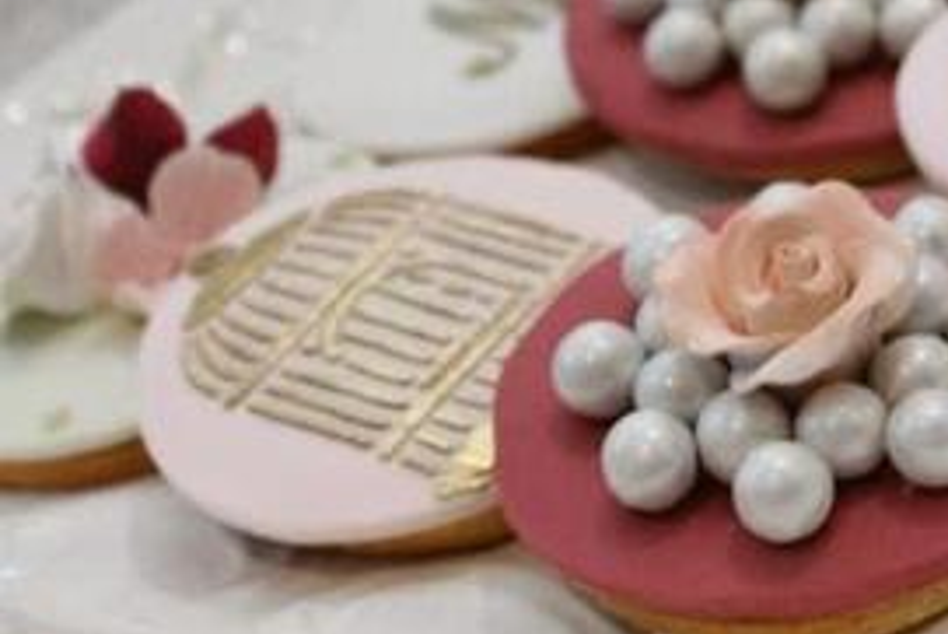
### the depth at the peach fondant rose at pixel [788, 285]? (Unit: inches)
It's about 19.0 inches away.

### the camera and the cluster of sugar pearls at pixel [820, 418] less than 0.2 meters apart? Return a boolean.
false

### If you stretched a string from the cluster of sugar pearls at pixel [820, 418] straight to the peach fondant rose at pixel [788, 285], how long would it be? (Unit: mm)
The distance is about 16 millimeters.

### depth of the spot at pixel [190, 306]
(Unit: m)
Around 0.539 meters.

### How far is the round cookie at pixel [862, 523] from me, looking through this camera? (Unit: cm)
Estimated at 47.3 centimeters.

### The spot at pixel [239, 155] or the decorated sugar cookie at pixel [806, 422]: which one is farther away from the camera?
It would be the spot at pixel [239, 155].

